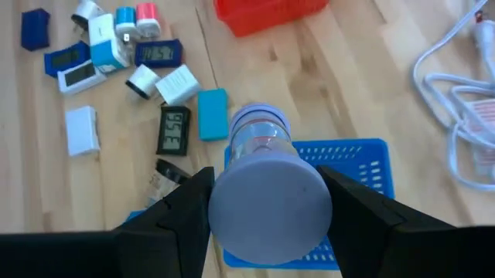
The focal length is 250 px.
How far off is the lavender-capped sand timer from whoever took this picture? Answer: Approximately 3.4 inches.
How broad is the teal block? Answer: Approximately 1.5 inches.
Compare the depth of the blue tray and the teal block. Which is farther? Answer: The teal block.
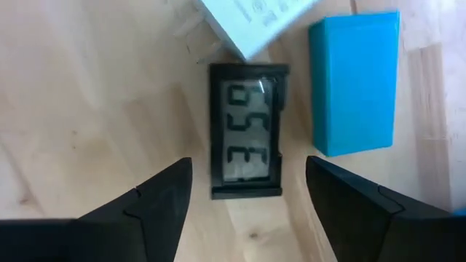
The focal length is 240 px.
How far off is the small black display from whoever took this picture? Answer: Approximately 4.4 inches.
How broad is the small black display? Answer: Approximately 1.3 inches.
